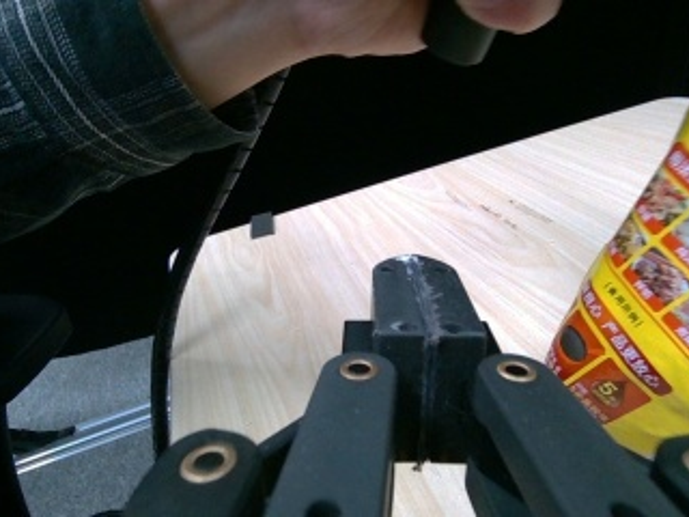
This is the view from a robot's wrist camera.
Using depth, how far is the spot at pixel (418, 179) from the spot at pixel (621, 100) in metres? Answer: about 0.914m
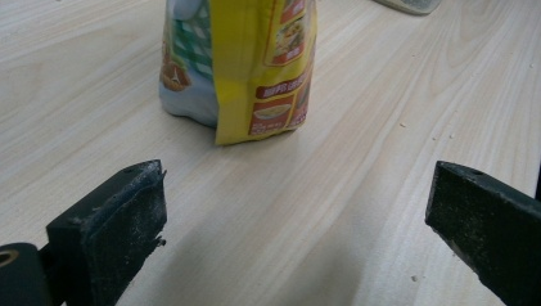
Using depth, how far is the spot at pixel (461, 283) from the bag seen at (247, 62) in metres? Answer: about 0.125m
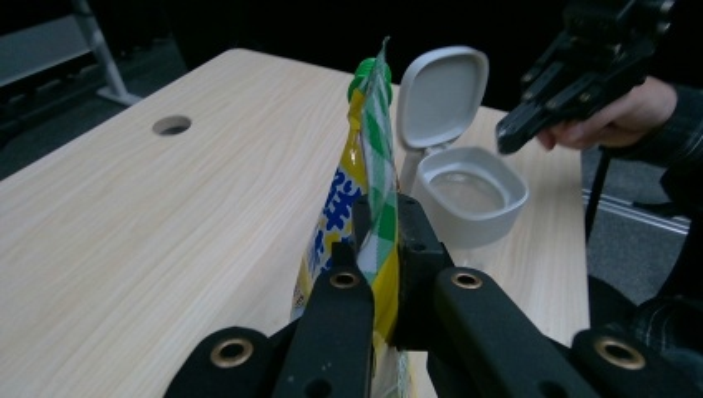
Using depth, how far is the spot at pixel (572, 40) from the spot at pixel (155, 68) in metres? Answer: about 2.209m
